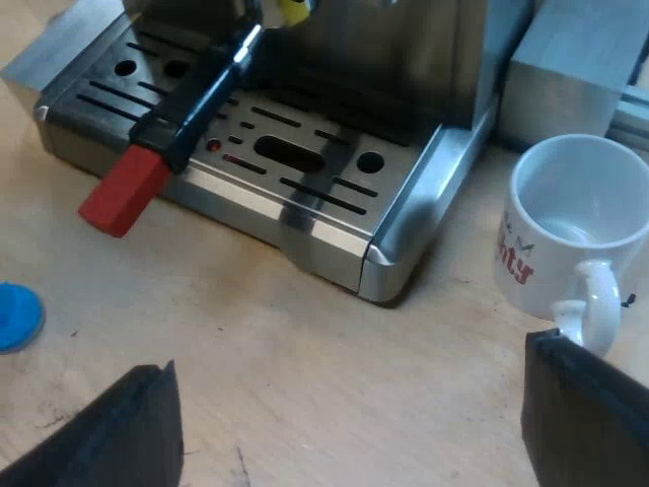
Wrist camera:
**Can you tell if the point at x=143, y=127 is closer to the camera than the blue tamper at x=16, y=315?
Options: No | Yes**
Yes

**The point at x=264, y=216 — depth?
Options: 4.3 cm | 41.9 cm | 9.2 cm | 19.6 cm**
41.9 cm

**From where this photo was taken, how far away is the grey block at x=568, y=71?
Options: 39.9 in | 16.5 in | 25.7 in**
16.5 in

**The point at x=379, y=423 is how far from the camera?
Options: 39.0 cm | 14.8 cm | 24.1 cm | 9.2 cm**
39.0 cm

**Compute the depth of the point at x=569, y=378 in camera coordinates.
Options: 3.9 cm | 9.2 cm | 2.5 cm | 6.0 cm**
9.2 cm

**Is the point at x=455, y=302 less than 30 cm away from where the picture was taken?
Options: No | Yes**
No

